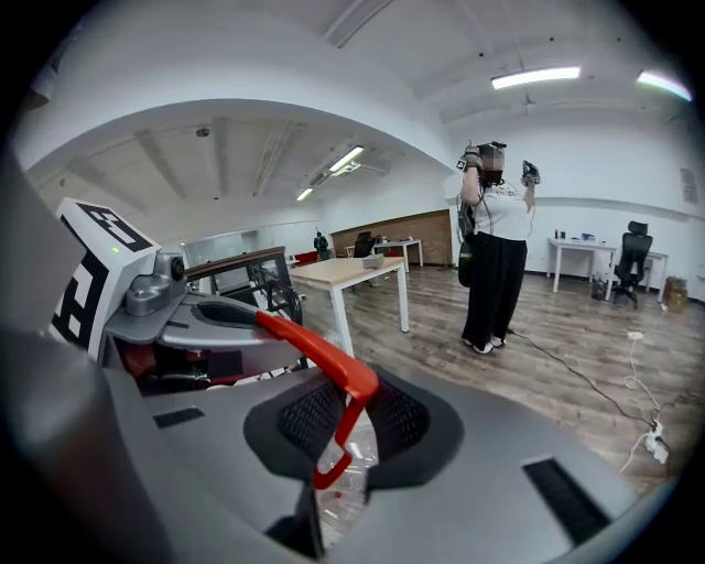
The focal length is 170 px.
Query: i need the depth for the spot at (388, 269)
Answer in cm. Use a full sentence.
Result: From where the picture was taken, the spot at (388, 269) is about 132 centimeters away.
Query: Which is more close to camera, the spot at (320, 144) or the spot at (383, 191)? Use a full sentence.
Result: Of the spot at (320, 144) and the spot at (383, 191), the camera is closer to the spot at (320, 144).
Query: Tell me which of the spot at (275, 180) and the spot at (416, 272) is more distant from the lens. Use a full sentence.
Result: Between the spot at (275, 180) and the spot at (416, 272), the more distant from the lens is the spot at (275, 180).
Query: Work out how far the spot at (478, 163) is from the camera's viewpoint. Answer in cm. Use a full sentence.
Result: The spot at (478, 163) appears at a camera distance of 73 centimeters.
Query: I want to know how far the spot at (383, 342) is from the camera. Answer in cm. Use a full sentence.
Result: By my estimate, the spot at (383, 342) is 154 centimeters from the camera.
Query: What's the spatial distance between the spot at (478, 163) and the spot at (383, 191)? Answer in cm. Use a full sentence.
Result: The direct distance between the spot at (478, 163) and the spot at (383, 191) works out to 430 centimeters.
